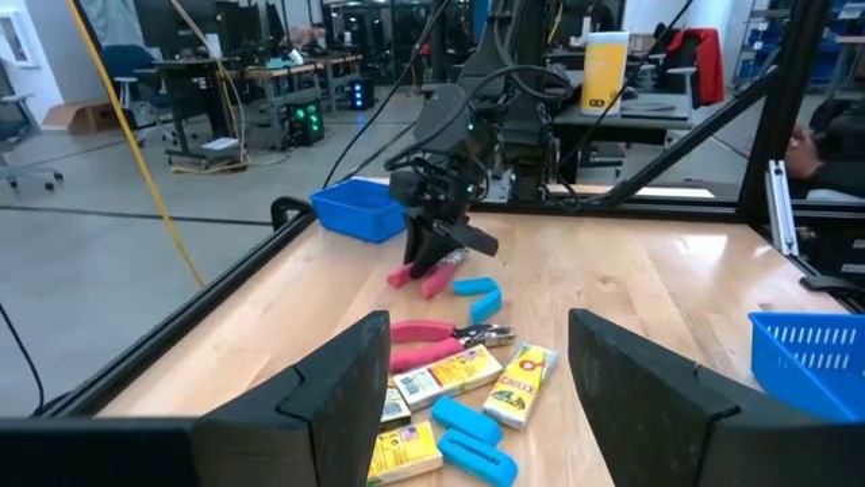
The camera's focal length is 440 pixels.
> Horizontally in the frame, is the hand to the right or left of the yellow pack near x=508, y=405?
left
> If the fingertips moved straight toward the light-blue eraser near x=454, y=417 and could travel 20 centimeters, would they reach it?
no
> Would a 31 centimeters advance along the gripper axis leave the fingertips short of the level of the yellow pack?
no
> To steer the gripper toward the yellow pack, which vertical direction in the image is correct?
down
